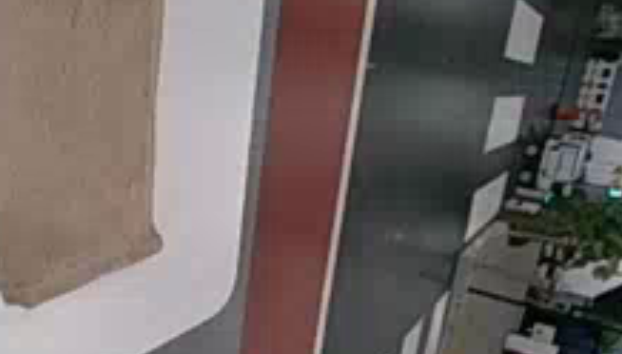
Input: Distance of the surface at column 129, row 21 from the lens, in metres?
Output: 0.43
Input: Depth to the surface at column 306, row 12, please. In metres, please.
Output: 2.50
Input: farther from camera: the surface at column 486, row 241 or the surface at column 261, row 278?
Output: surface at column 486, row 241
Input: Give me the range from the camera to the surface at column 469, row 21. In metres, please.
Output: 4.94
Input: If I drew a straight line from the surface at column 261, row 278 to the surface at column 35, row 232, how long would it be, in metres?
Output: 2.24
